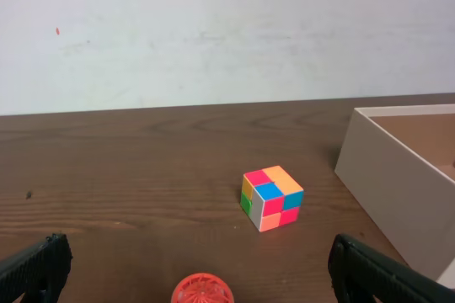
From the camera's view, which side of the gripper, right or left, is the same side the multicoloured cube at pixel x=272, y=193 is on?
right

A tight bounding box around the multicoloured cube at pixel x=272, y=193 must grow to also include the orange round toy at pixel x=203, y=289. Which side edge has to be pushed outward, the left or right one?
left

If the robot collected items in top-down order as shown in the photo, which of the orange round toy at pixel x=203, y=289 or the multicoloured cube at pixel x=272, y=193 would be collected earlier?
the multicoloured cube

